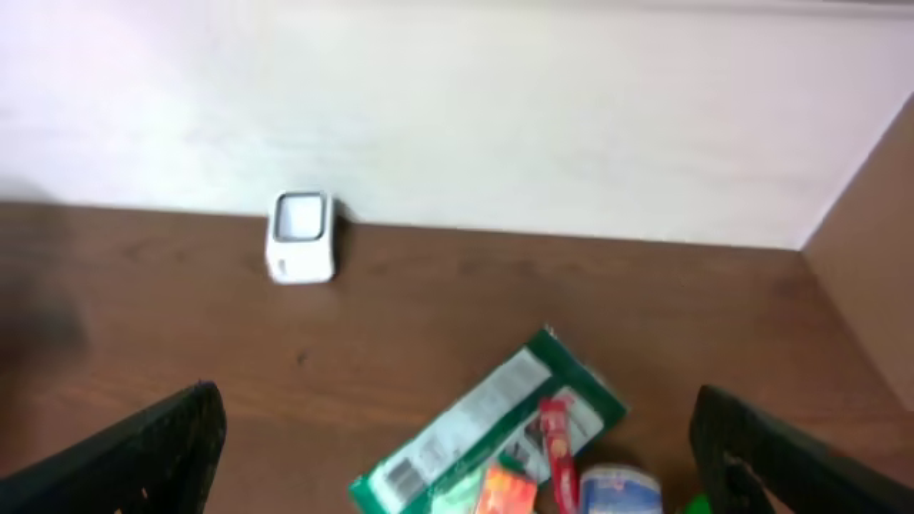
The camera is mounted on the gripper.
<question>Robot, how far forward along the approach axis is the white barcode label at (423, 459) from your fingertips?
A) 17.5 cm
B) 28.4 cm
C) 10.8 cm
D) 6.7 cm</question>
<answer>B) 28.4 cm</answer>
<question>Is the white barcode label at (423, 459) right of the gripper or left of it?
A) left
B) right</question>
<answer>A) left</answer>
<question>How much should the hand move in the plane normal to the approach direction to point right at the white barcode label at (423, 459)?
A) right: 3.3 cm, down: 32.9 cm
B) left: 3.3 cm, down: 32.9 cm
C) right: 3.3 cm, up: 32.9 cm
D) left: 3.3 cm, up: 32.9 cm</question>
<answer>B) left: 3.3 cm, down: 32.9 cm</answer>
